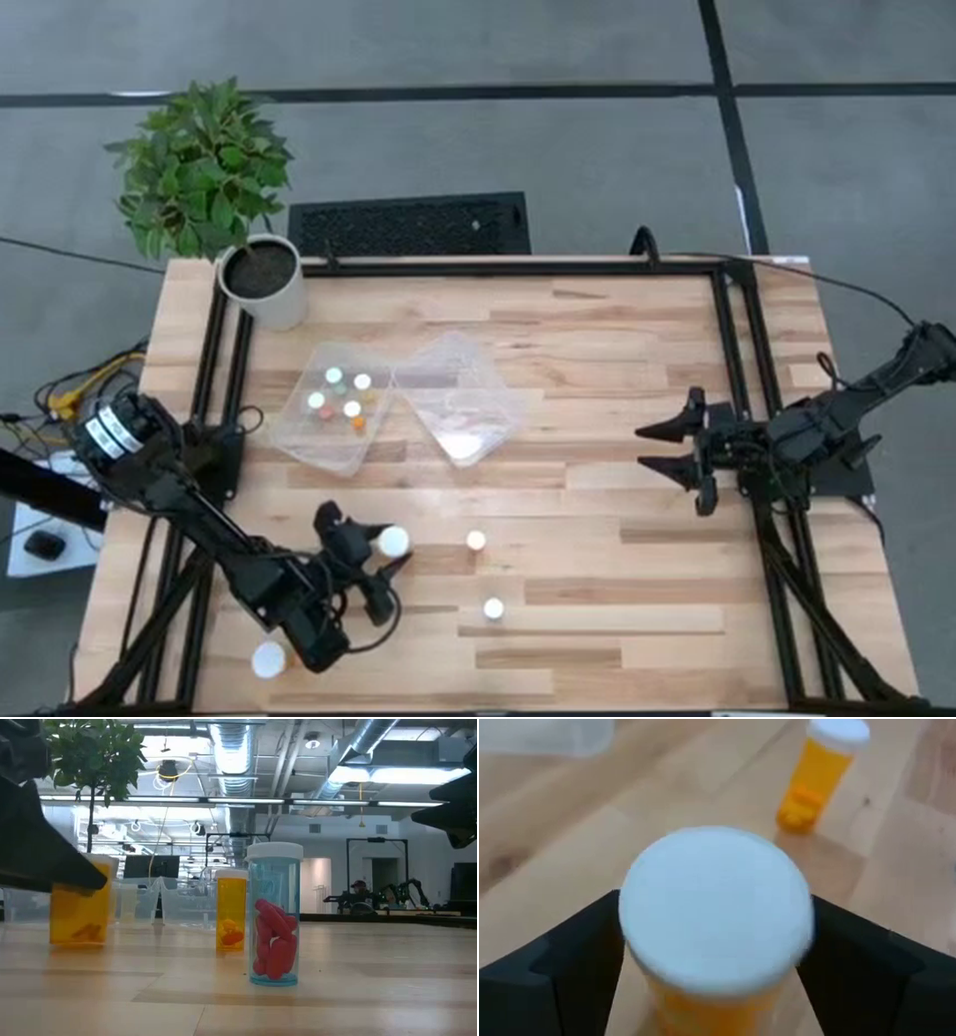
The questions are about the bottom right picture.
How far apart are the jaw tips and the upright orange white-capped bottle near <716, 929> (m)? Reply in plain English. roughly 0.030 m
